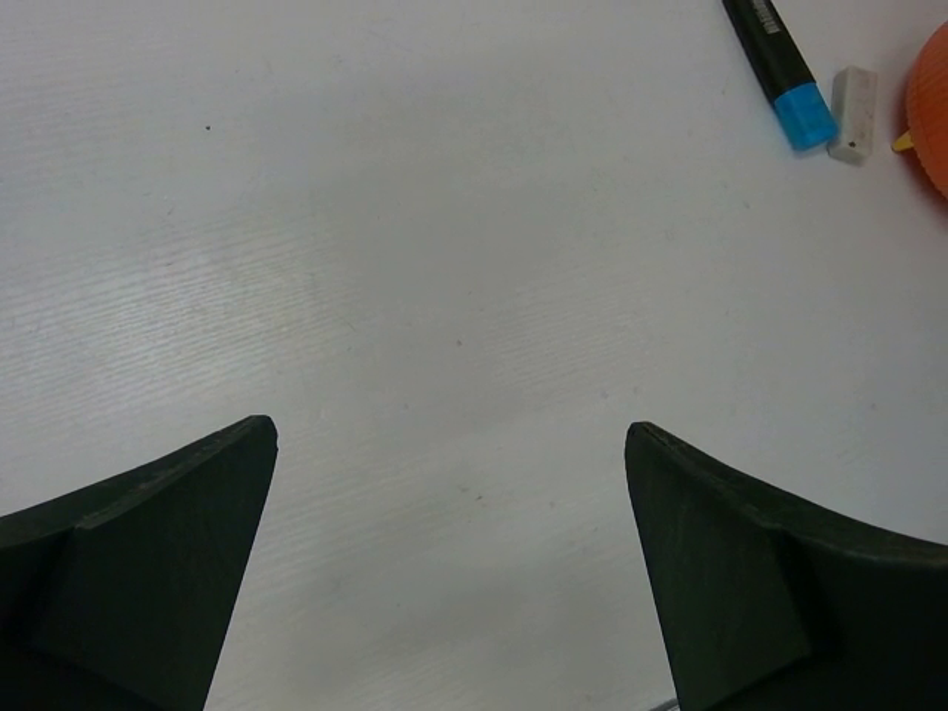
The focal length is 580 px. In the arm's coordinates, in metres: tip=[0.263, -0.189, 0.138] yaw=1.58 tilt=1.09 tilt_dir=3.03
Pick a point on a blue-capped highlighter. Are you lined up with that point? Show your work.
Blue-capped highlighter: at (785, 77)
Going straight down, the gripper lands at: (399, 451)
Gap right in the image ≈ 0.207 m
Gap up in the image ≈ 0.208 m
Image right, in the arm's axes = (cos(yaw), sin(yaw)) = (cos(1.58), sin(1.58)) = (-0.009, 1.000)
Image up, in the arm's axes = (-sin(yaw), cos(yaw)) = (-1.000, -0.009)
Move = gap right × image right + gap up × image up = 0.207 × (-0.009, 1.000) + 0.208 × (-1.000, -0.009) = (-0.210, 0.205) m
Goal = tip + move = (0.263, -0.189) + (-0.210, 0.205) = (0.053, 0.016) m
Length of the move = √((-0.210)² + 0.205²) = 0.293 m
Lined up (within 0.02 m)? 0.293 ≥ 0.02, so no
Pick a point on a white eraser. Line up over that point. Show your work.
White eraser: at (853, 85)
Going straight down, the gripper lands at: (399, 451)
Gap right in the image ≈ 0.254 m
Gap up in the image ≈ 0.212 m
Image right, in the arm's axes = (cos(yaw), sin(yaw)) = (cos(1.58), sin(1.58)) = (-0.009, 1.000)
Image up, in the arm's axes = (-sin(yaw), cos(yaw)) = (-1.000, -0.009)
Move = gap right × image right + gap up × image up = 0.254 × (-0.009, 1.000) + 0.212 × (-1.000, -0.009) = (-0.214, 0.252) m
Goal = tip + move = (0.263, -0.189) + (-0.214, 0.252) = (0.049, 0.063) m
Length of the move = √((-0.214)² + 0.252²) = 0.331 m
Lined up already (within 0.02 m)? 0.331 ≥ 0.02, so no
